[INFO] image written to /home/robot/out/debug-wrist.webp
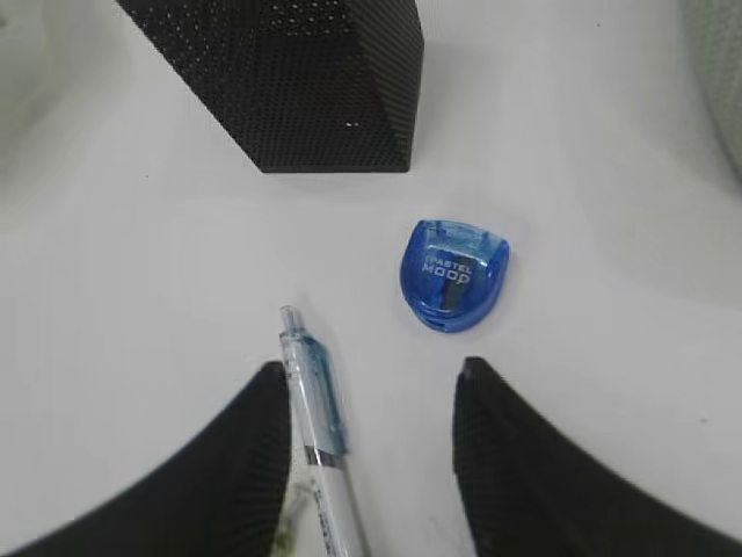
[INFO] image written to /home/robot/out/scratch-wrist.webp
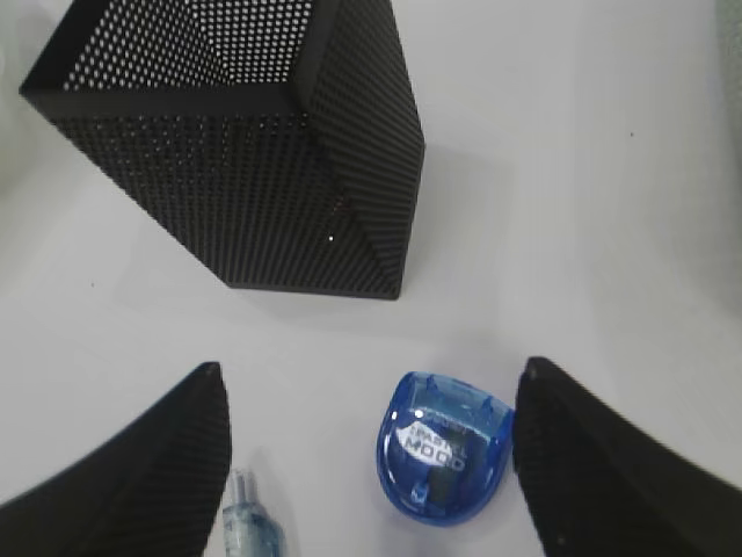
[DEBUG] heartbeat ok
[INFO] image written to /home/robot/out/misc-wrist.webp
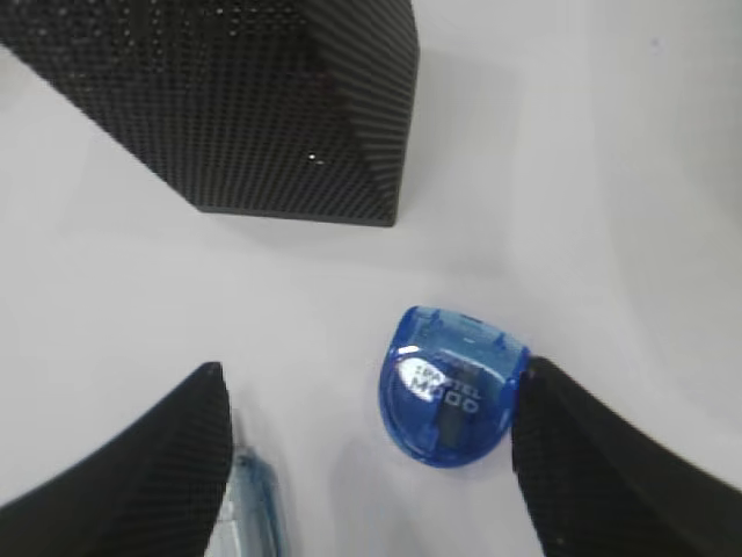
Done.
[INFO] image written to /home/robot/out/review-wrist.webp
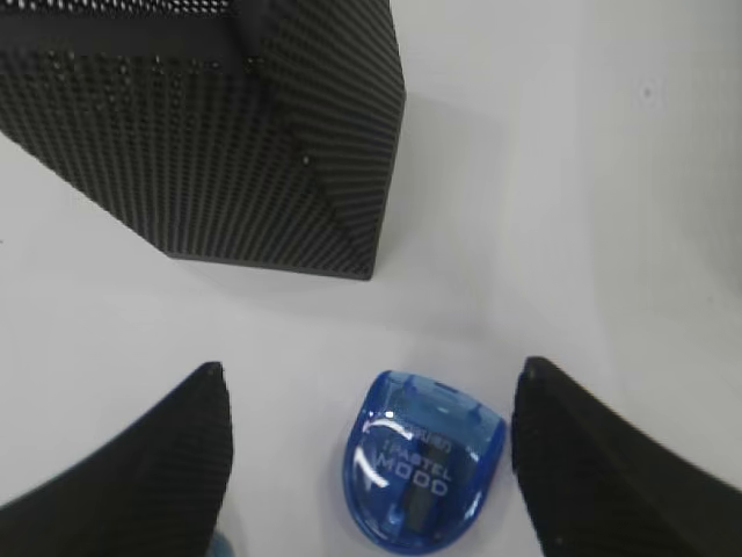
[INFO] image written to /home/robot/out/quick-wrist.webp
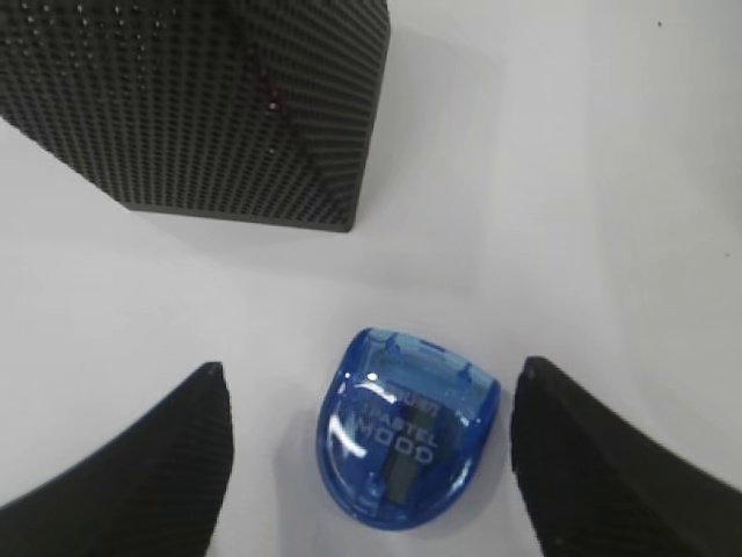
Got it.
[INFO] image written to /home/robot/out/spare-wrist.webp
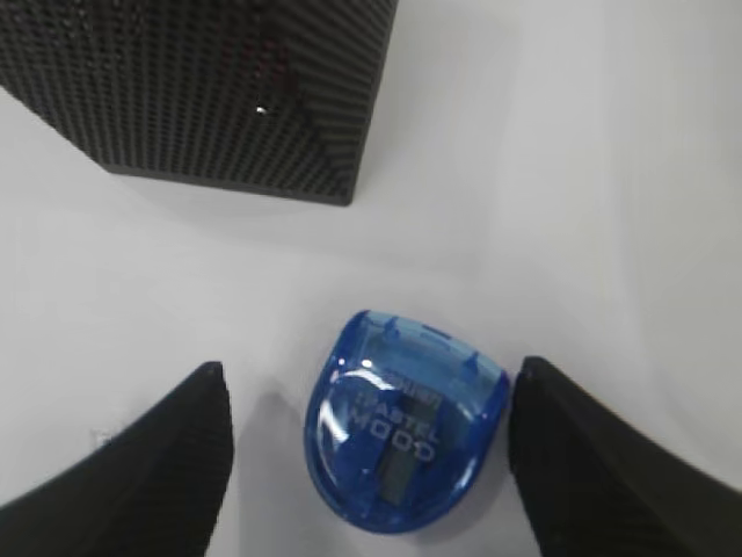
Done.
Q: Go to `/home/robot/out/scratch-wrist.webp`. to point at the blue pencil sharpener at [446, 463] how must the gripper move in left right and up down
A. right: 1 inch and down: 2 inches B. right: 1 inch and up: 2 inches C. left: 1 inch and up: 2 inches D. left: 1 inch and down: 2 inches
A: A
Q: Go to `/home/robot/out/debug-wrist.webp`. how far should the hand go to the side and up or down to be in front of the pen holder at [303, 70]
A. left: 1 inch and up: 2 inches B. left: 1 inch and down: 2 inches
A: A
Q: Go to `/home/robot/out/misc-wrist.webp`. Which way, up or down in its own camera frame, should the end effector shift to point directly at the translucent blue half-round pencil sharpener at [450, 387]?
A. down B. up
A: A
